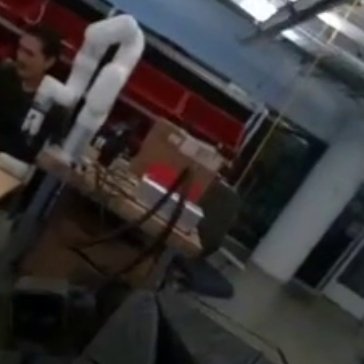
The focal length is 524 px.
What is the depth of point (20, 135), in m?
2.23
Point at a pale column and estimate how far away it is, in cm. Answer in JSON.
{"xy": [321, 199], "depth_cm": 516.7}
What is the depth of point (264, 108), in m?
4.87
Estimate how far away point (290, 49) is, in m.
4.77
